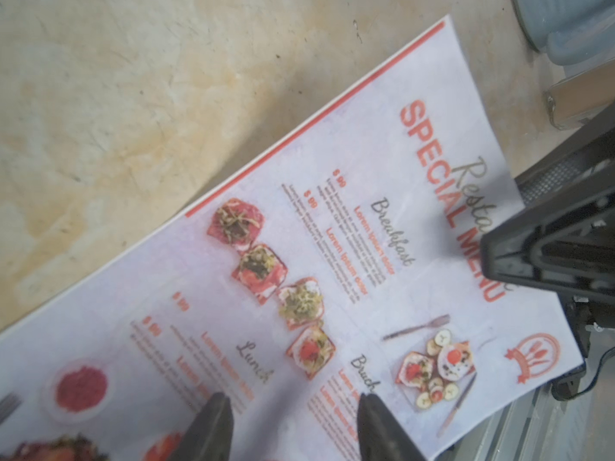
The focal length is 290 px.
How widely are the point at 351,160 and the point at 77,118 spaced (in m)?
0.084

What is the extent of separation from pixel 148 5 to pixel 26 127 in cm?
5.4

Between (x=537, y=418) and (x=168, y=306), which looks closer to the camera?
(x=168, y=306)

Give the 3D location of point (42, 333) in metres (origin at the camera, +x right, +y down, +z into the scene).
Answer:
(-0.066, 0.024, 0.066)

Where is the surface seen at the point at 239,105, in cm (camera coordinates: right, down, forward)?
(-2.6, -4.4, 10.8)

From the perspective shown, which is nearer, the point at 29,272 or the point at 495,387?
the point at 29,272

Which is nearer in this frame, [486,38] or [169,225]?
[169,225]

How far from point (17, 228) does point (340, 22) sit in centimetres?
15.5

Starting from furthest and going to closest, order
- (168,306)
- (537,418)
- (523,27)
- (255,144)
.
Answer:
(523,27) → (537,418) → (255,144) → (168,306)

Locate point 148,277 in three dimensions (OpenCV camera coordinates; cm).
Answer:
(-4.7, 1.3, 8.2)

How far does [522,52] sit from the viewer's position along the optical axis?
318 mm

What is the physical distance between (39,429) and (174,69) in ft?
0.335

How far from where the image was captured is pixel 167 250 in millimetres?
86

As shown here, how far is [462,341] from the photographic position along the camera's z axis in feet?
0.400

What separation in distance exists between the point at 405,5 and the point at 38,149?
209mm

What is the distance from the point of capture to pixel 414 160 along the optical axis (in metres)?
0.105

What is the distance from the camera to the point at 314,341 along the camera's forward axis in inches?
4.37

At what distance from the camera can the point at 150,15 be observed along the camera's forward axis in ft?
0.302

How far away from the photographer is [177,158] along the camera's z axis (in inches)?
3.60

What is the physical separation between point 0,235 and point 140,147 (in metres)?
0.040

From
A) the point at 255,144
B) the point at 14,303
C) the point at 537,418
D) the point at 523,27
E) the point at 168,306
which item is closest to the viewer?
the point at 14,303

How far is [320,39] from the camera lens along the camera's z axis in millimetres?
139

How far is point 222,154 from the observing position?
0.101 metres
